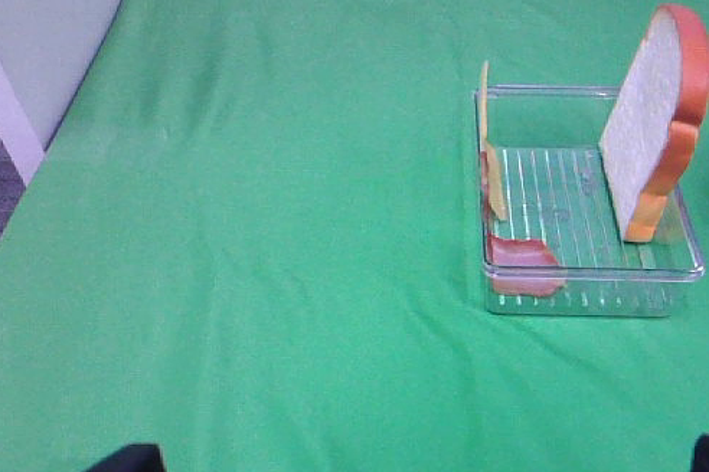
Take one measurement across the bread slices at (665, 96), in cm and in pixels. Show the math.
Physical size ≈ 14.1 cm
Edge pixels: (616, 221), (698, 16)
Size in the image = √((698 - 616)² + (221 - 16)²) = 221 px
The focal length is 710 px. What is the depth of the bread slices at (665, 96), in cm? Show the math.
Distance from the camera = focal length × physical size / size in the image = 710 × 14.1 / 221 = 45.3 cm
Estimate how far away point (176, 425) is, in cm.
40.5
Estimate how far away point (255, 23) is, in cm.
68.3
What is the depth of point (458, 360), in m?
0.439
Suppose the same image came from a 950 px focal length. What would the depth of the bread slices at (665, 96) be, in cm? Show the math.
Distance from the camera = focal length × physical size / size in the image = 950 × 14.1 / 221 = 60.6 cm
